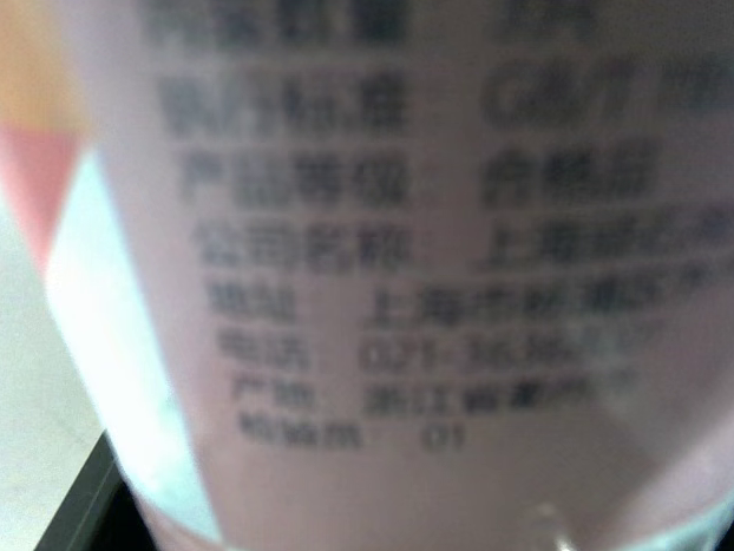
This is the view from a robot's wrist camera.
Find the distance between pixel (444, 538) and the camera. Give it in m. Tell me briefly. Pixel (444, 538) sits about 0.06 m away.
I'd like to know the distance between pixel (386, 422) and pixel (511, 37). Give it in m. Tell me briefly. Best guess: 0.05 m.
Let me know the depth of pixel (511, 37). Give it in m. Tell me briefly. It's roughly 0.05 m from the lens.
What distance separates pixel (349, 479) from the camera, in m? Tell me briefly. Estimated at 0.06 m.
